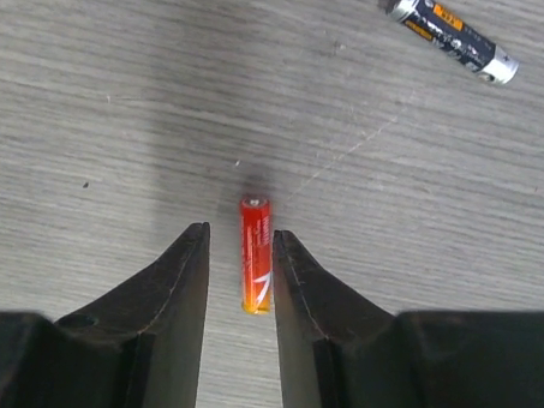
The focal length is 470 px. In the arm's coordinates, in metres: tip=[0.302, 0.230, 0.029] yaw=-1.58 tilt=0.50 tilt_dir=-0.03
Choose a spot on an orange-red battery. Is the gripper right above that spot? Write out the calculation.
Orange-red battery: pixel (255, 209)
Spot straight below the gripper: (239, 222)
Error right in the picture: about 0.006 m
Error up in the picture: about 0.005 m
Picture right, in the arm's axes = (cos(yaw), sin(yaw)) = (cos(-1.58), sin(-1.58)) = (-0.009, -1.000)
Picture up, in the arm's axes = (-sin(yaw), cos(yaw)) = (1.000, -0.009)
Move = error right * picture right + error up * picture up = 0.006 * (-0.009, -1.000) + 0.005 * (1.000, -0.009) = (0.005, -0.006) m
New position = tip + move = (0.302, 0.230) + (0.005, -0.006) = (0.307, 0.224) m
Length of the move = sqrt(0.005^2 + (-0.006)^2) = 0.008 m
Lined up (within 0.02 m)? 0.008 < 0.02, so yes
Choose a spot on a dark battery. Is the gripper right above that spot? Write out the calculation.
Dark battery: pixel (410, 6)
Spot straight below the gripper: (239, 222)
Error right in the picture: about 0.047 m
Error up in the picture: about 0.068 m
Picture right, in the arm's axes = (cos(yaw), sin(yaw)) = (cos(-1.58), sin(-1.58)) = (-0.009, -1.000)
Picture up, in the arm's axes = (-sin(yaw), cos(yaw)) = (1.000, -0.009)
Move = error right * picture right + error up * picture up = 0.047 * (-0.009, -1.000) + 0.068 * (1.000, -0.009) = (0.068, -0.048) m
New position = tip + move = (0.302, 0.230) + (0.068, -0.048) = (0.370, 0.182) m
Length of the move = sqrt(0.068^2 + (-0.048)^2) = 0.083 m
Lined up (within 0.02 m)? 0.083 >= 0.02, so no
